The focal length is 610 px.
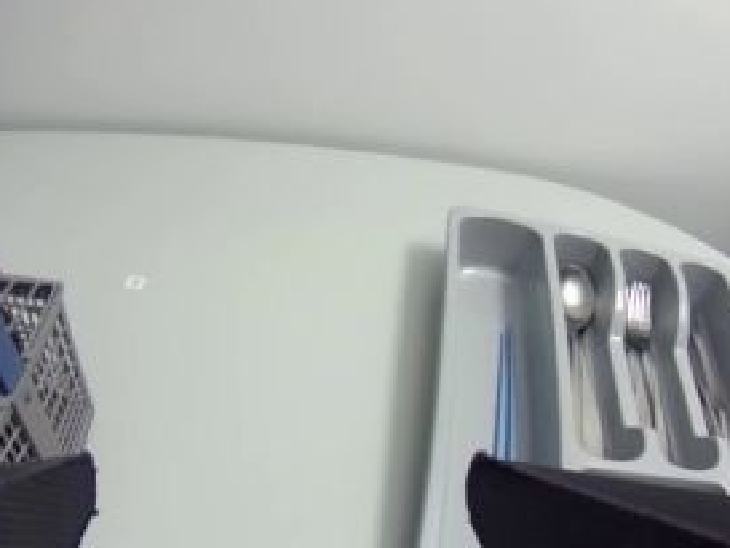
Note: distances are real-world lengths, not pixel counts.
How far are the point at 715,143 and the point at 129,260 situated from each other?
69.6 centimetres

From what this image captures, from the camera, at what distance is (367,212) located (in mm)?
607

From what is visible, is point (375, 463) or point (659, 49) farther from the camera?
point (659, 49)

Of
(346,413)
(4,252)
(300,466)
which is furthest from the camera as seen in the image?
(4,252)

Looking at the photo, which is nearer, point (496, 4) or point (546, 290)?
point (546, 290)

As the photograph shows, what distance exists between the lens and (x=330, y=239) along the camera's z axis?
0.569 meters

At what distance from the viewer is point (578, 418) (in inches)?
16.96

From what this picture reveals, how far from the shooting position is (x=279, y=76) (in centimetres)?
66.0

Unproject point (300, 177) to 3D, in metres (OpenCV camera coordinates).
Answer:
(-0.068, -0.104, 0.646)

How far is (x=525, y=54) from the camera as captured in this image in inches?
24.77

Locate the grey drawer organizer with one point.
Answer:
(445,506)

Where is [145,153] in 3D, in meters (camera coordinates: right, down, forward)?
(-0.249, -0.142, 0.659)

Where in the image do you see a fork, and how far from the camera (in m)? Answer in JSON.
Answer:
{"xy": [635, 319], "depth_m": 0.509}

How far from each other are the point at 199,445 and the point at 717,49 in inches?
27.04

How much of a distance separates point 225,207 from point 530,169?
370 mm

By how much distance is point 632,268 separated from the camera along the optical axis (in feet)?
1.716

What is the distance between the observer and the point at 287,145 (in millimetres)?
696

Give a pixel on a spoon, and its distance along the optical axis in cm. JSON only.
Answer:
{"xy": [578, 306], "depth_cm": 50.6}

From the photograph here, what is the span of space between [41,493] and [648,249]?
0.538 metres

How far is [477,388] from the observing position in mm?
446
